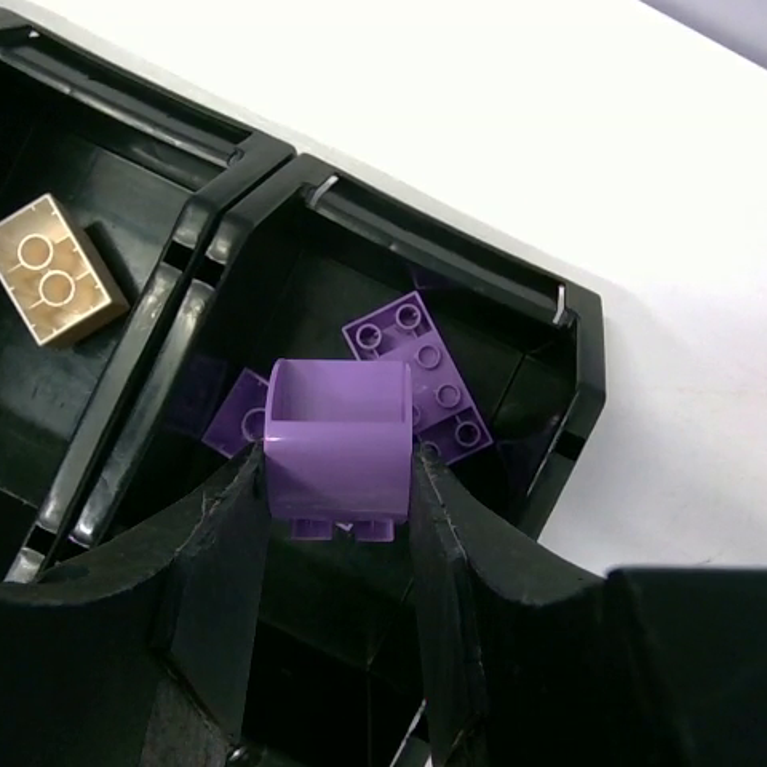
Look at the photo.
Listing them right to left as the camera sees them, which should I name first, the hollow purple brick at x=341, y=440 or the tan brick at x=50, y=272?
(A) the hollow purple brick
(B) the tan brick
A
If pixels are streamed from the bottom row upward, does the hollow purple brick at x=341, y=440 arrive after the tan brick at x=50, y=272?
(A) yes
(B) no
B
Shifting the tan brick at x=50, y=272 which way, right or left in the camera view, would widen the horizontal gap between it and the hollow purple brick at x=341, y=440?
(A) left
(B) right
A
